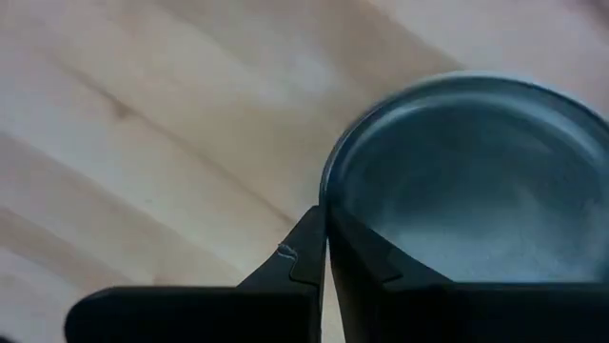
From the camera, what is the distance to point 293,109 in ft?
0.417

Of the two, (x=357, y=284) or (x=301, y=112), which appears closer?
(x=357, y=284)

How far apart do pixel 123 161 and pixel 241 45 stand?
7.7cm

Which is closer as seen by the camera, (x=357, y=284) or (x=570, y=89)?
(x=357, y=284)

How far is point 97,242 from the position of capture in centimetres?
15.9

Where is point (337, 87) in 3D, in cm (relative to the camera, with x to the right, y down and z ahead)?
(1.4, -3.3, 12.3)

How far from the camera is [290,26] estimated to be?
11.7cm

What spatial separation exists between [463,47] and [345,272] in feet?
0.308

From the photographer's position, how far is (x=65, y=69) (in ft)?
0.427

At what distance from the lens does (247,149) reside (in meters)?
0.134

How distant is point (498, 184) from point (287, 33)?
103 mm

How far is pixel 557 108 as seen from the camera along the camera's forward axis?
11.1 centimetres

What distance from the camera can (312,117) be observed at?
0.128 m

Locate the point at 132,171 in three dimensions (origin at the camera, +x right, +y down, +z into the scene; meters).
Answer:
(-0.078, 0.001, 0.143)

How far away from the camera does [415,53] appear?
117 millimetres

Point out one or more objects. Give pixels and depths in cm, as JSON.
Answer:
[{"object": "blue-grey tin", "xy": [457, 181], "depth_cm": 12.6}]

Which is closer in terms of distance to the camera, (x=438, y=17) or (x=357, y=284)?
(x=357, y=284)

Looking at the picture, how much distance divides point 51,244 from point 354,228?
0.167 meters
